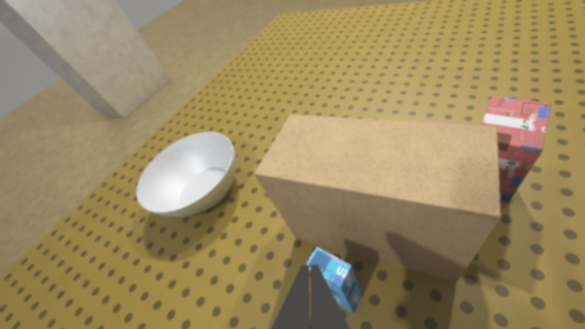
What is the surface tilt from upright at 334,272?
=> around 90 deg
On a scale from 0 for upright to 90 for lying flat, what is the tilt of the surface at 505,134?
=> around 90 deg
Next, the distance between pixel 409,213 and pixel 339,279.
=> around 0.079 m
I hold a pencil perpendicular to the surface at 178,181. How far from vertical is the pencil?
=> around 47 deg
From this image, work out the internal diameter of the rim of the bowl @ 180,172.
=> around 0.166 m
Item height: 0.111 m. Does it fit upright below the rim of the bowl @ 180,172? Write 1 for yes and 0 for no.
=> 0
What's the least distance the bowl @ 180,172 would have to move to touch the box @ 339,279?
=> around 0.207 m
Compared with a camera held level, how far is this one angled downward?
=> around 45 deg
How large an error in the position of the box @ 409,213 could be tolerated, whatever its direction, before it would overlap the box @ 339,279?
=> around 0.041 m
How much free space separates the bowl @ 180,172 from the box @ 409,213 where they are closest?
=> around 0.121 m
